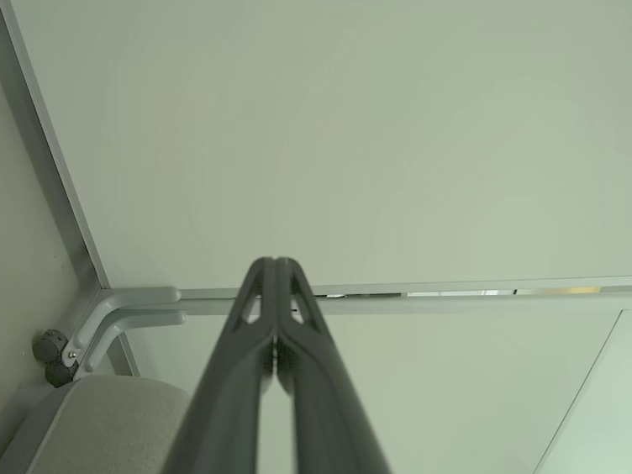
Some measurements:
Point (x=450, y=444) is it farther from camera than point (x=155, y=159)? Yes.
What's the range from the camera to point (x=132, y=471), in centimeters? Somewhere near 54.2 cm.
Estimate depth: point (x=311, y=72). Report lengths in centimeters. I'd estimate 66.7 cm.
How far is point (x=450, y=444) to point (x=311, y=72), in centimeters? Approximately 111.5 cm.
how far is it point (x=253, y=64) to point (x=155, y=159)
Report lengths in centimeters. Around 24.3 cm.
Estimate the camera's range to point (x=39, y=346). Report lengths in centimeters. I'd estimate 71.5 cm.
